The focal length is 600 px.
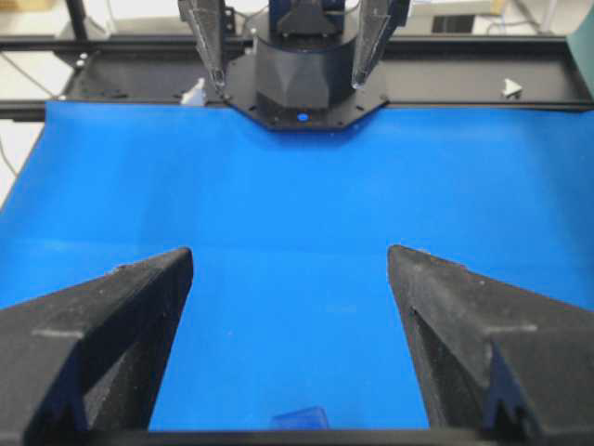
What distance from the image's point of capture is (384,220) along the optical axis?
1.977ft

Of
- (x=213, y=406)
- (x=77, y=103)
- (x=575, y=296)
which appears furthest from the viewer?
(x=77, y=103)

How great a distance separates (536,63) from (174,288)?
0.78 meters

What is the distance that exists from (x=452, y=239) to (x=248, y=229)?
19.9cm

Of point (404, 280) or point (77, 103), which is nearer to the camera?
point (404, 280)

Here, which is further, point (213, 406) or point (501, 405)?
point (213, 406)

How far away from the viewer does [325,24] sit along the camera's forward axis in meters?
0.67

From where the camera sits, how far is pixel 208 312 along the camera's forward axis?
0.53m

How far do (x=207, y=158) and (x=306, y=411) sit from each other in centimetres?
33.9

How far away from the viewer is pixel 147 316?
0.12 metres

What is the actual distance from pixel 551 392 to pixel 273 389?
41.4cm

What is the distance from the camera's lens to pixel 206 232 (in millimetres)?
592

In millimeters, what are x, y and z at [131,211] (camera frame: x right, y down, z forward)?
(-163, -20, 611)

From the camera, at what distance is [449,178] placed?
64.1 centimetres

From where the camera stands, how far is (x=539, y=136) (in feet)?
2.24

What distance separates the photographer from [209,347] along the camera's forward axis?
0.50 meters

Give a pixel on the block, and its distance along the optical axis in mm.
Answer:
(302, 419), 415 mm

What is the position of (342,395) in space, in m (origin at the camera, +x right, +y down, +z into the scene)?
(0.039, 0.128, 0.472)
